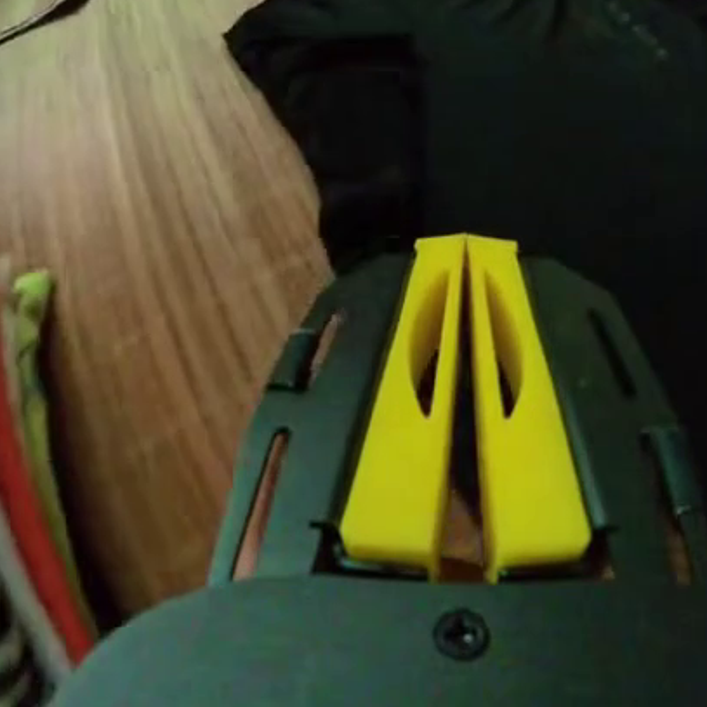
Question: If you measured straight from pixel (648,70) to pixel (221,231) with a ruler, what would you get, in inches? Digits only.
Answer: 17.1

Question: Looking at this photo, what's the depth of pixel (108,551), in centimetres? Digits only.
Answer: 28.5

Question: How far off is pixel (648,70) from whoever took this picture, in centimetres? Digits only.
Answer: 37.1

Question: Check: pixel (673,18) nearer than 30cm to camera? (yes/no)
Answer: No.

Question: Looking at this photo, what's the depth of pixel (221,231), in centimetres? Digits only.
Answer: 34.6

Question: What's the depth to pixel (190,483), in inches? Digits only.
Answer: 11.6

